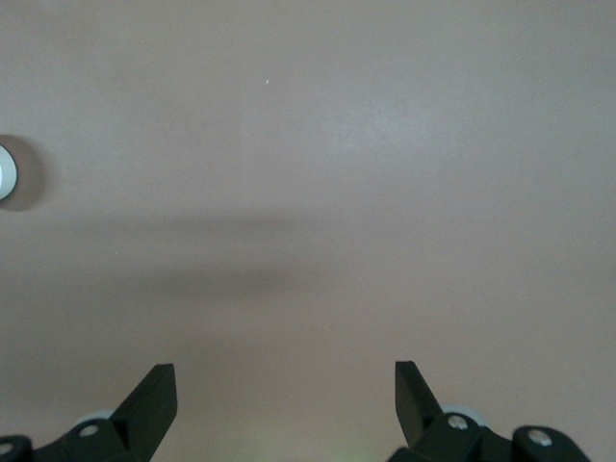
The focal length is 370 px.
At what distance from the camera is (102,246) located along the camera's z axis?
2.036 ft

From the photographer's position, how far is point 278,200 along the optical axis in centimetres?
59.9

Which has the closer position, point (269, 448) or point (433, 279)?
point (433, 279)

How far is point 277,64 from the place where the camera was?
22.13 inches

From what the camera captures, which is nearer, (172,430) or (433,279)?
(433,279)

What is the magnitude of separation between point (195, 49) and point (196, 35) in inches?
0.81

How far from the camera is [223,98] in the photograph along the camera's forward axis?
573 millimetres

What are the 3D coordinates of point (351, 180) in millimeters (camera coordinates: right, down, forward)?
(65, -82, 590)

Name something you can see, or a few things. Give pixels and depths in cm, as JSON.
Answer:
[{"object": "blue bowl", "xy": [5, 173], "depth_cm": 58.2}]

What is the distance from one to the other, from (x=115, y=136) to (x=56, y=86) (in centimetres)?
11.6

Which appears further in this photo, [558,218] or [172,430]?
[172,430]

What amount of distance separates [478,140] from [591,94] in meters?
0.176

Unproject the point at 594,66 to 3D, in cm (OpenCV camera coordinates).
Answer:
(42.2, -24.6, 54.9)

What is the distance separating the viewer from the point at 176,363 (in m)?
0.652

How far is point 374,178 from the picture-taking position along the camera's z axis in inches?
23.16

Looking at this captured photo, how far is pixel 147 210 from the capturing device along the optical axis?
1.994ft

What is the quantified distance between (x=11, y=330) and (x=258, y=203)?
19.60 inches

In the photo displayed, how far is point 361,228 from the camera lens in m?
0.603
